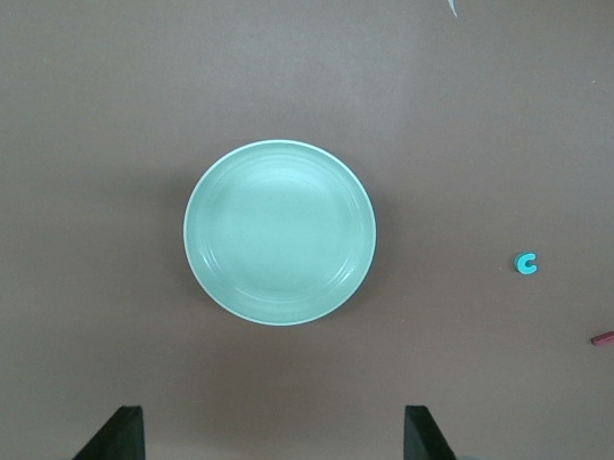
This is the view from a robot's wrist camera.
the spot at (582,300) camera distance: 51.4 cm
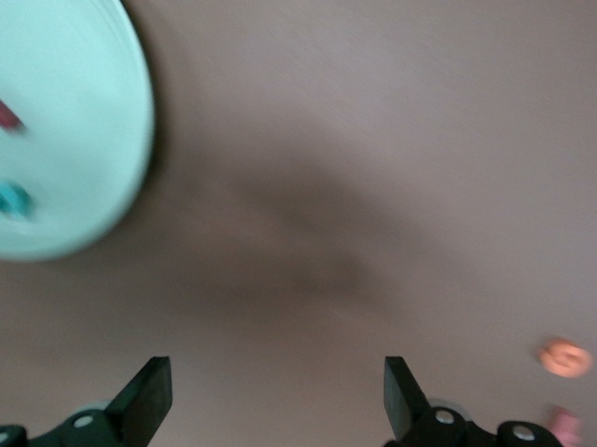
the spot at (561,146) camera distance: 21.8 cm
